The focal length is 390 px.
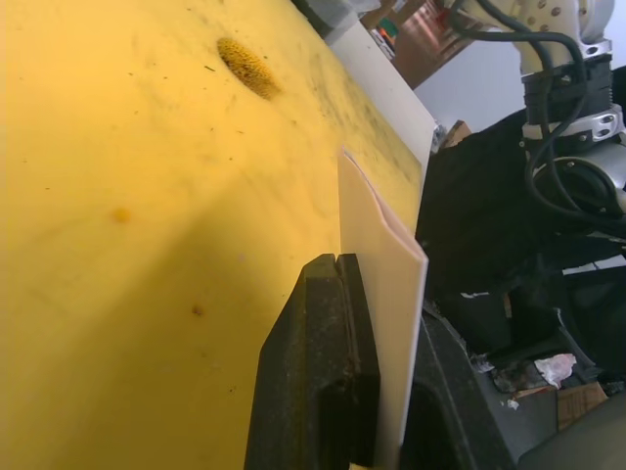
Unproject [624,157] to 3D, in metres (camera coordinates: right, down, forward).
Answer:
(0.241, -0.061, 0.292)

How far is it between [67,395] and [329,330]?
0.215ft

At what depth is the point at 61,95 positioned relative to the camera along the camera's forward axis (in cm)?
12.3

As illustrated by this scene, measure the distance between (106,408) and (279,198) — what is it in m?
0.11

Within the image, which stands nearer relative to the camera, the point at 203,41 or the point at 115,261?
the point at 115,261

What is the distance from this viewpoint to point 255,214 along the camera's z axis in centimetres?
16.2

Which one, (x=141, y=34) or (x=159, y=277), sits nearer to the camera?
(x=159, y=277)

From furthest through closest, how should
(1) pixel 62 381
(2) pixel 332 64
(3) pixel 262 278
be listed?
(2) pixel 332 64, (3) pixel 262 278, (1) pixel 62 381

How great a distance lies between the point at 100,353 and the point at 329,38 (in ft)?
1.20

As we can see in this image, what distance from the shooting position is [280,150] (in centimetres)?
20.1

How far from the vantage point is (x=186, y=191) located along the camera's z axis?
141mm

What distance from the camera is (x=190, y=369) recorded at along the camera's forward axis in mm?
109

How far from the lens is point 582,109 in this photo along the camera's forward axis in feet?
0.98

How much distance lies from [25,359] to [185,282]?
0.05 meters

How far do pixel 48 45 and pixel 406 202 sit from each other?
23.6cm

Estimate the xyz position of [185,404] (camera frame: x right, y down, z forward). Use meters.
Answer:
(-0.034, 0.045, 0.103)

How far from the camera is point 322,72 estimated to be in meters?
0.30

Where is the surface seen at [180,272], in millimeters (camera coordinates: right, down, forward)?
(-42, 12, 122)

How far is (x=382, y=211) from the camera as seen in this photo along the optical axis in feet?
0.20

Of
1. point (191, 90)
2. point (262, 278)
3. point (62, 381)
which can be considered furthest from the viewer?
point (191, 90)

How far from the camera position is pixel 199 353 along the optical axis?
11.3cm

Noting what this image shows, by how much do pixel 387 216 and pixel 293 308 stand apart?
0.02 metres

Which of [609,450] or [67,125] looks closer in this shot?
[67,125]
